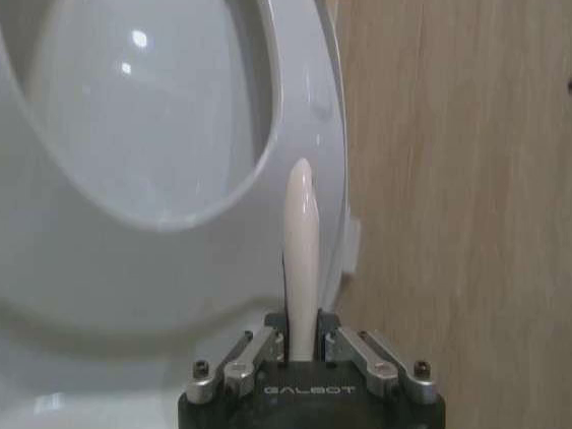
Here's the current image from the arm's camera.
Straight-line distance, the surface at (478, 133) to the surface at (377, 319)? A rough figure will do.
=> Roughly 295 mm.
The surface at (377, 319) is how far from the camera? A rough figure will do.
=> 617 mm.
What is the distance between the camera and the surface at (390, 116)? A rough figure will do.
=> Its depth is about 680 mm.
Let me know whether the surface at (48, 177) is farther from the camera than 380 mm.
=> No
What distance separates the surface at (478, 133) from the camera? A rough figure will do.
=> About 533 mm from the camera.
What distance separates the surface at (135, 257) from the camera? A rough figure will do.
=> Looks like 234 mm.
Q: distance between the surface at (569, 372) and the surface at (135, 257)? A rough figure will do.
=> Approximately 491 mm.
